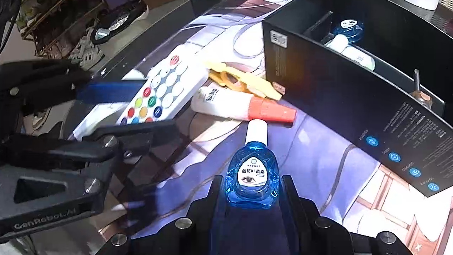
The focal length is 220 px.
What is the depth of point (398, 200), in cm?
13.3
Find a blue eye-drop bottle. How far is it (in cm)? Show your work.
Location: (252, 176)
Edges: (229, 164), (277, 164)
Apparent size = 277 − 229 = 48 px
True size ≈ 2.7 cm
Depth = focal length × true size ÷ apparent size = 220 × 2.7 ÷ 48 = 12.4 cm
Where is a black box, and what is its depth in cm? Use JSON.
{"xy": [437, 146], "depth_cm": 9.5}
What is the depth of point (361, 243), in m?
0.07
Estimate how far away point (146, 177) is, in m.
0.16
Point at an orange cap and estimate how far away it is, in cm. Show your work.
Location: (264, 109)
Edges: (249, 108), (296, 111)
Apparent size = √((296 − 249)² + (111 − 108)²) = 47 px
True size ≈ 3.6 cm
Depth = focal length × true size ÷ apparent size = 220 × 3.6 ÷ 47 = 16.9 cm
